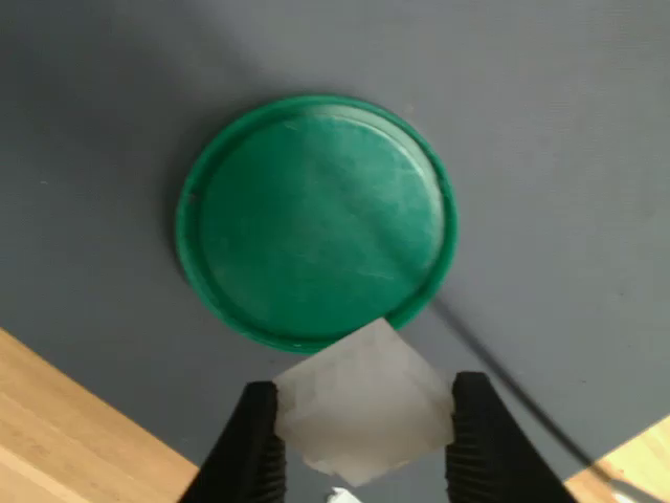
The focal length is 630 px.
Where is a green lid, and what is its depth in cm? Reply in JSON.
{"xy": [317, 210], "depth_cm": 19.8}
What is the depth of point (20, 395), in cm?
22.5
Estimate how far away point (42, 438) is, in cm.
23.4
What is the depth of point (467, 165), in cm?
20.0
